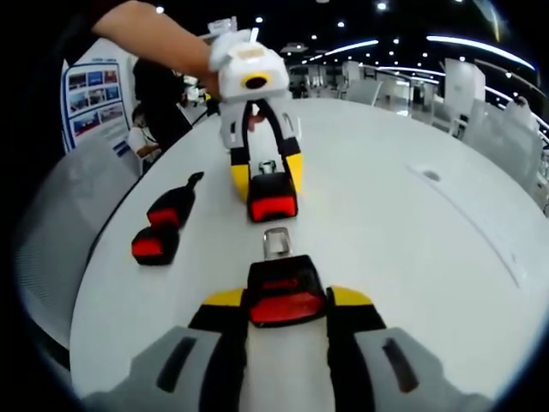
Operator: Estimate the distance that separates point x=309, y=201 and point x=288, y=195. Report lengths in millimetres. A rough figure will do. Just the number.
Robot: 46
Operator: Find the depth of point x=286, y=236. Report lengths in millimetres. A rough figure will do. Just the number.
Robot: 169
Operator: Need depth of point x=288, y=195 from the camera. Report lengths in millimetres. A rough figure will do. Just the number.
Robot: 177
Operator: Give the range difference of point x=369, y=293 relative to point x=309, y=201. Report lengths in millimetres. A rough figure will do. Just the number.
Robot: -98
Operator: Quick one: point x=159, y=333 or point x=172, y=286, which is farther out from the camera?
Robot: point x=172, y=286
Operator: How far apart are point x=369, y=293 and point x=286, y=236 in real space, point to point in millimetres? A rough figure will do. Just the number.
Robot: 91
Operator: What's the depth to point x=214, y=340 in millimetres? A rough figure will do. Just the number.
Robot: 53
